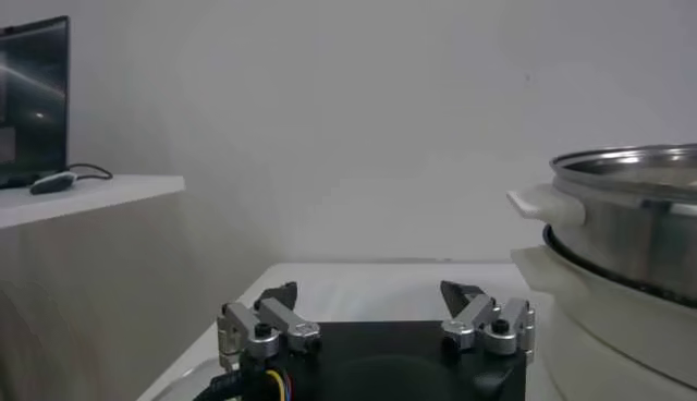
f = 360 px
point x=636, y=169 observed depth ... 0.364 meters
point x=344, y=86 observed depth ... 0.637 meters
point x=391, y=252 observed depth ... 0.692 meters
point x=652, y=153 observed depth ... 0.365 meters
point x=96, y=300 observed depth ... 0.850 meters
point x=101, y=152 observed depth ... 0.754 meters
